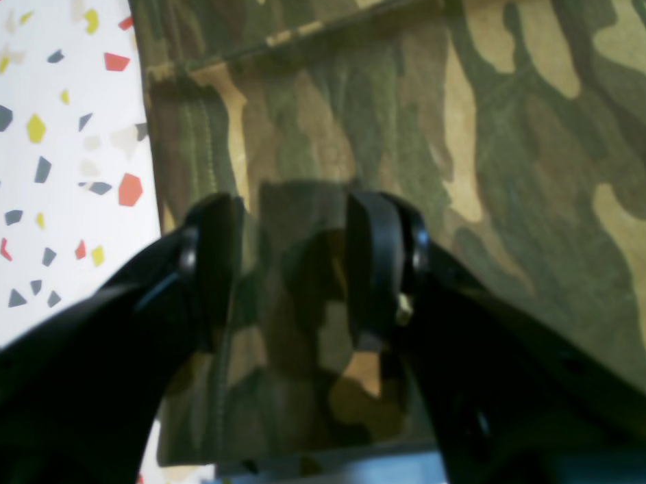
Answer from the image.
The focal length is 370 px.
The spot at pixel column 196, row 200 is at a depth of 13.4cm.
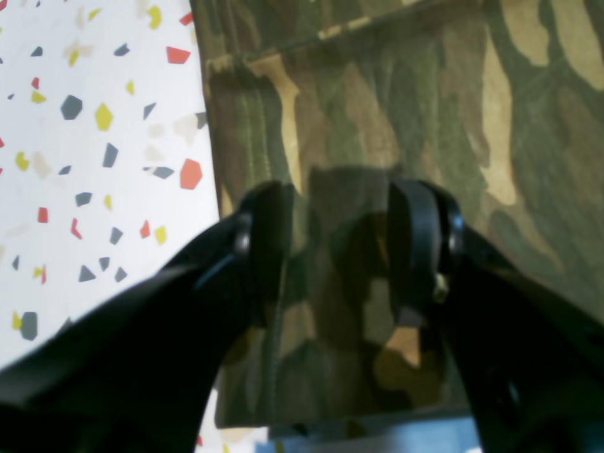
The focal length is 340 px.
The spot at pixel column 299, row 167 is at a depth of 13.4cm.
